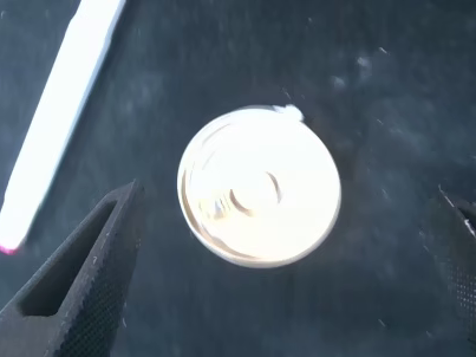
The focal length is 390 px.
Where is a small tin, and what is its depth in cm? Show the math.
Position in the image: (256, 173)
Edges: (222, 116), (294, 260)
Size in the image = sqrt((294 - 222)^2 + (260 - 116)^2) = 161 px
Actual size: about 6.7 cm
Distance = focal length * actual size / size in the image = 390 * 6.7 / 161 = 16.2 cm
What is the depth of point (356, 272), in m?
0.21
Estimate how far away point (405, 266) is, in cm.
20.5
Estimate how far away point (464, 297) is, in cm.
10.3
